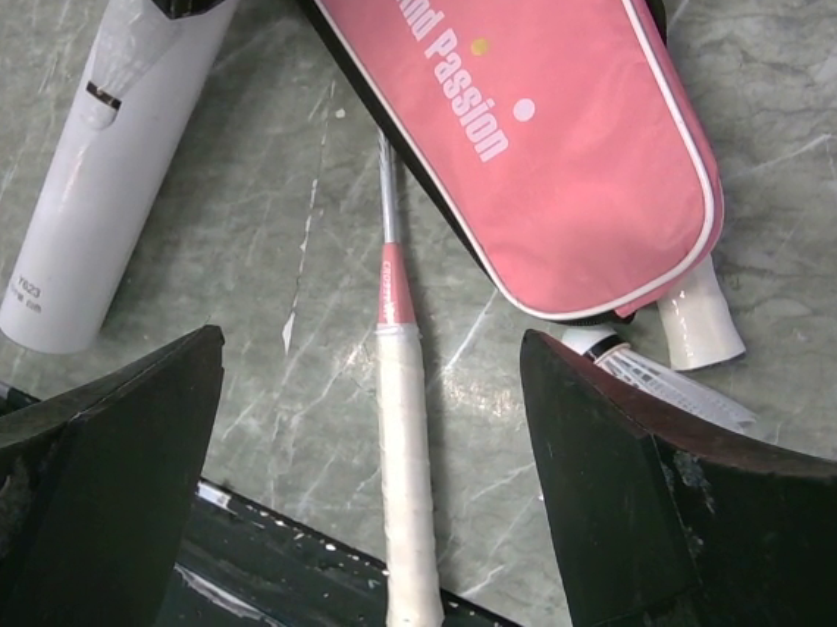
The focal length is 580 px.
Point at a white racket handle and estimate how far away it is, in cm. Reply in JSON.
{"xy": [410, 557], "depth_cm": 30.2}
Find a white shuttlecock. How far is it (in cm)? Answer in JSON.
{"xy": [599, 344], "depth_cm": 26.1}
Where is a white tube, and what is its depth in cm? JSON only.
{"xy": [704, 339], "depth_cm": 24.3}
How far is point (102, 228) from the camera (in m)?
0.37
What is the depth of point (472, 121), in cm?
27.8
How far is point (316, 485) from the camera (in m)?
0.36
